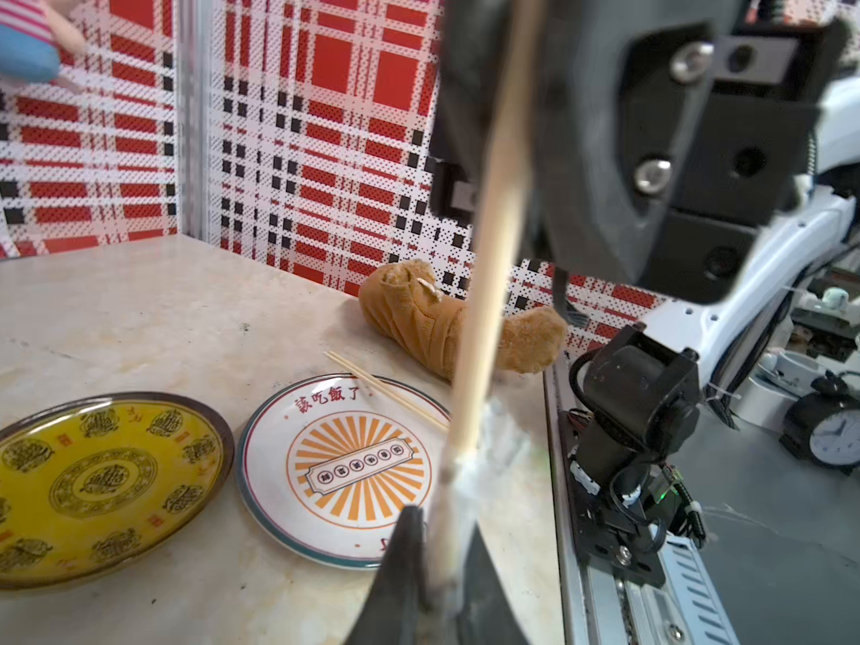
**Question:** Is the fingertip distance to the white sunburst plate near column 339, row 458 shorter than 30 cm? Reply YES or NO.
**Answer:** YES

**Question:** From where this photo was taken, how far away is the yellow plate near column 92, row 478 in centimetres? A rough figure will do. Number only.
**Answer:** 25

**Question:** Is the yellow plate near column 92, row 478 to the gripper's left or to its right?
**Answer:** left

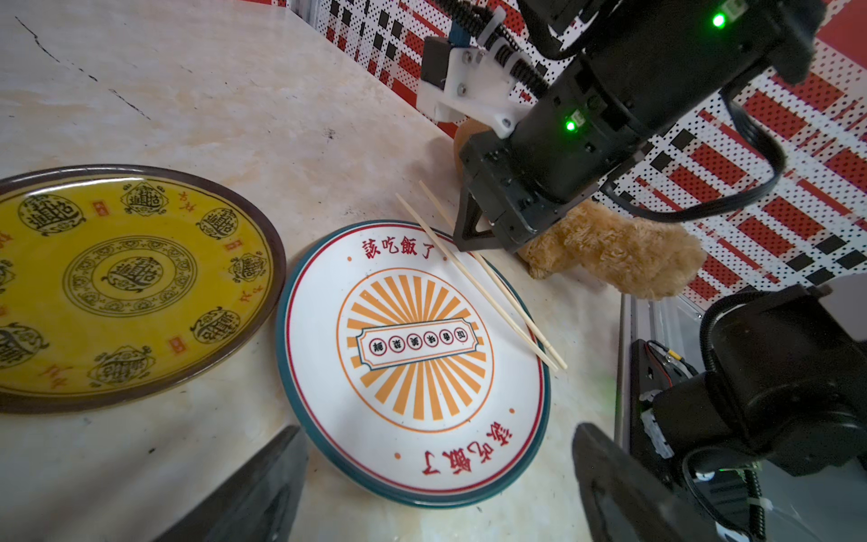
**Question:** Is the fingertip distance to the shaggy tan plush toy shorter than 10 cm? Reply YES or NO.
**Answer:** NO

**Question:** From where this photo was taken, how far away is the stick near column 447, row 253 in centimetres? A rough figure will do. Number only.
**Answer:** 28

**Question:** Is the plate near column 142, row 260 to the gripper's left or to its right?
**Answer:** left

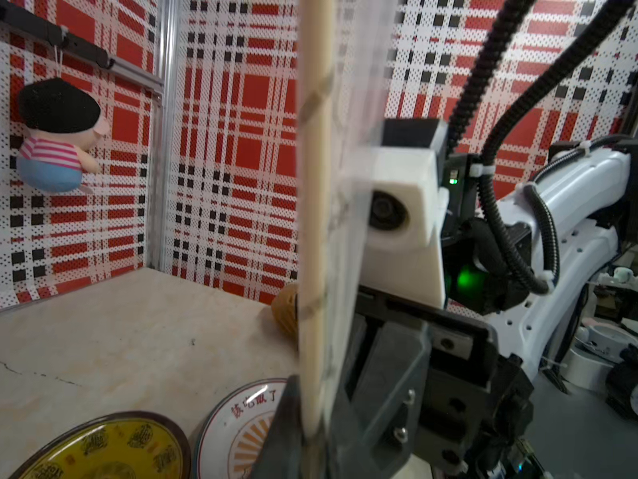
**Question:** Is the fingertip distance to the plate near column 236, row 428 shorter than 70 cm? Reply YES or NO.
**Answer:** YES

